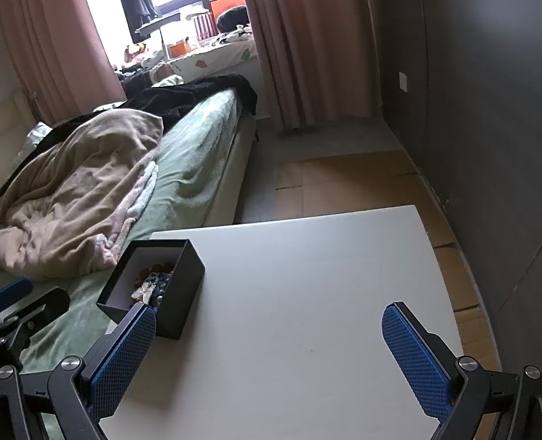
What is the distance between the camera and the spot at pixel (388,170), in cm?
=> 115.9
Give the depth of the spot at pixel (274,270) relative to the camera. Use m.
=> 0.338
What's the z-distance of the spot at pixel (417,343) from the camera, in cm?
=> 7.5
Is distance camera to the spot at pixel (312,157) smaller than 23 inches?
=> nope
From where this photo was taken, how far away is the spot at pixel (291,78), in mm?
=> 1383
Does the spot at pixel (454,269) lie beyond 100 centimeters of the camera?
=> nope
